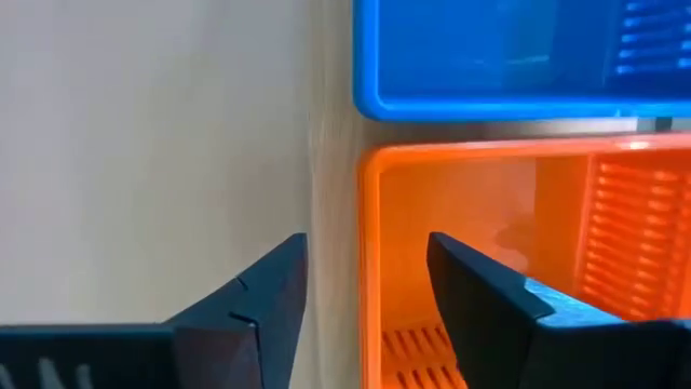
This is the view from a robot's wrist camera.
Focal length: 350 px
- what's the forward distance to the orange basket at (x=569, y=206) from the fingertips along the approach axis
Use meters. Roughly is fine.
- 0.13 meters
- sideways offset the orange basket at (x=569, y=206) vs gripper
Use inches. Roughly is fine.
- 6 inches right
